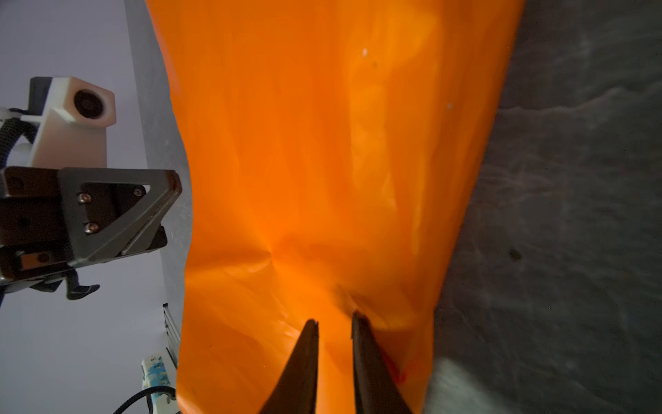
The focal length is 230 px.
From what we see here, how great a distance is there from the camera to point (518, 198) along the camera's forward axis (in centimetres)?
6.6

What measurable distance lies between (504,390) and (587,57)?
91 millimetres

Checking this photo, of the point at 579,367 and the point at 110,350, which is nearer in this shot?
the point at 579,367

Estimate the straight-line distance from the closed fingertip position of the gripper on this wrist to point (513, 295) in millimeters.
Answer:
65

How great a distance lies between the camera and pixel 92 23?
456 mm

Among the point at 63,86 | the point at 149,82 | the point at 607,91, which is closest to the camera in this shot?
the point at 607,91

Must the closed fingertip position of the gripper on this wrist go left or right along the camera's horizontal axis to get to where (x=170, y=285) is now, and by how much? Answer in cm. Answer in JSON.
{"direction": "left", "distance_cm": 35.6}

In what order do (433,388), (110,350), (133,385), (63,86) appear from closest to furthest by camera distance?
(433,388) → (63,86) → (110,350) → (133,385)

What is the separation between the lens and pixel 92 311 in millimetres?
536

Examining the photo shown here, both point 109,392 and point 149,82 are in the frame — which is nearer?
point 149,82

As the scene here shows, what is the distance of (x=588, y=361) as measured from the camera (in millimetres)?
61

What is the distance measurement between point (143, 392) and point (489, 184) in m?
0.619

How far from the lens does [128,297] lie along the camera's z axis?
0.571 metres

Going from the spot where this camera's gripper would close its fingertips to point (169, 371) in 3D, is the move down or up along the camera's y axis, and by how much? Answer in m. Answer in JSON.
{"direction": "down", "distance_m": 0.320}

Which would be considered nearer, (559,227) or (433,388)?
(559,227)

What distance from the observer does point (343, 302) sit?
0.331 feet

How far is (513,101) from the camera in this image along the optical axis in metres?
0.064

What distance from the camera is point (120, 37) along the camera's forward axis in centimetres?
48.3

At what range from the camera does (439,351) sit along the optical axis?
0.293ft

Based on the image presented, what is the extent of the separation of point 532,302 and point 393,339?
0.044m

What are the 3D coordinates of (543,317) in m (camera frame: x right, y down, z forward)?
(0.059, 0.032, 0.066)

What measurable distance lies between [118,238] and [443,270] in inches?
8.31

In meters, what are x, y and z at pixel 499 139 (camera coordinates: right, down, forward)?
(0.048, -0.016, 0.067)

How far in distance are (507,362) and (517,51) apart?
8.6cm

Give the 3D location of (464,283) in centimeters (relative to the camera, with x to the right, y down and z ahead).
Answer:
(4.5, 2.7, 8.0)

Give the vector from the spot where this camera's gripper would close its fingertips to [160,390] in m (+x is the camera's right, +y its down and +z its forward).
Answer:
(-0.328, 0.287, 0.345)

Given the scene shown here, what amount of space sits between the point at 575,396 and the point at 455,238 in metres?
0.048
